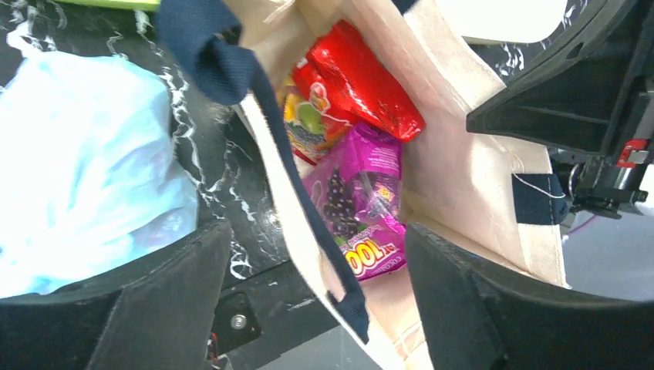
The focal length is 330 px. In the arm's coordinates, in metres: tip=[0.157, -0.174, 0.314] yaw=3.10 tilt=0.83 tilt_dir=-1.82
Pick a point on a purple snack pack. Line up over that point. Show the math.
Purple snack pack: pixel (352, 180)
Going straight down, the gripper lands at: (298, 212)
Error right in the picture ≈ 0.077 m
Error up in the picture ≈ 0.011 m
Picture right, in the arm's axes = (cos(yaw), sin(yaw)) = (cos(3.10), sin(3.10)) = (-0.999, 0.042)
Picture up, in the arm's axes = (-sin(yaw), cos(yaw)) = (-0.042, -0.999)
Move = error right · picture right + error up · picture up = 0.077 · (-0.999, 0.042) + 0.011 · (-0.042, -0.999) = (-0.077, -0.008) m
New position = tip + move = (0.157, -0.174) + (-0.077, -0.008) = (0.080, -0.182) m
Distance to move = √((-0.077)² + (-0.008)²) = 0.077 m
Lined up before the move (within 0.02 m)? 0.077 ≥ 0.02, so no
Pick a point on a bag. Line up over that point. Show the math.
Bag: pixel (482, 193)
Going straight down, the gripper lands at: (298, 212)
Error right in the picture ≈ 0.162 m
Error up in the picture ≈ 0.005 m
Picture right, in the arm's axes = (cos(yaw), sin(yaw)) = (cos(3.10), sin(3.10)) = (-0.999, 0.042)
Picture up, in the arm's axes = (-sin(yaw), cos(yaw)) = (-0.042, -0.999)
Move = error right · picture right + error up · picture up = 0.162 · (-0.999, 0.042) + 0.005 · (-0.042, -0.999) = (-0.162, 0.002) m
New position = tip + move = (0.157, -0.174) + (-0.162, 0.002) = (-0.005, -0.172) m
Distance to move = √((-0.162)² + 0.002²) = 0.162 m
Lined up before the move (within 0.02 m)? 0.162 ≥ 0.02, so no
